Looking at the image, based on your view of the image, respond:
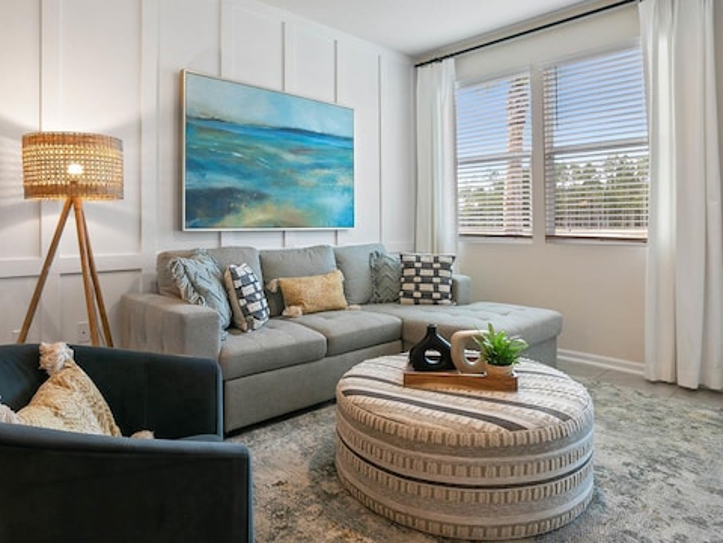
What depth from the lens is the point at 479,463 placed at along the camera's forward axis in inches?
66.3

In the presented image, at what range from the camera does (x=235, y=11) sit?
3479 millimetres

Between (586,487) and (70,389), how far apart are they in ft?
5.66

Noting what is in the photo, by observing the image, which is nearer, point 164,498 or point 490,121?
point 164,498

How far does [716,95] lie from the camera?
3235mm

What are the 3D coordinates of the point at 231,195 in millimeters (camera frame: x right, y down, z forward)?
(-875, -510, 3463)

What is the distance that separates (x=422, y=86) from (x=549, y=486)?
389cm

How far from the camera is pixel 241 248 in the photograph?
11.0 feet

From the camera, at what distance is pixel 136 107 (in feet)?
10.00

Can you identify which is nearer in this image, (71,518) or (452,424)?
(71,518)

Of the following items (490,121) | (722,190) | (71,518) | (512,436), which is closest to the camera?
(71,518)

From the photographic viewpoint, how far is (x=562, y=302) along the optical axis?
4.08 metres

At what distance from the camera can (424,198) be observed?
15.9 ft

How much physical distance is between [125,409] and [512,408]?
1276mm

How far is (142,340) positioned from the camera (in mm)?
2741

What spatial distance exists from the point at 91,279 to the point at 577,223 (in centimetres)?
335

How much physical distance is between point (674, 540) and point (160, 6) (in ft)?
11.9

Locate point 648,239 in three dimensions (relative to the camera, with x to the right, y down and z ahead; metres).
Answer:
(1.91, -0.22, 3.50)

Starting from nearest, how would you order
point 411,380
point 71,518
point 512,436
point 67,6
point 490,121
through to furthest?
point 71,518 < point 512,436 < point 411,380 < point 67,6 < point 490,121

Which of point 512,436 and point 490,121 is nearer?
point 512,436

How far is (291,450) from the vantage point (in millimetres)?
2383

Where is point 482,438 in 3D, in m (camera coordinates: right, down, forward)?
(0.39, 0.54, 1.68)

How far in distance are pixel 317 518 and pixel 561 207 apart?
10.3ft
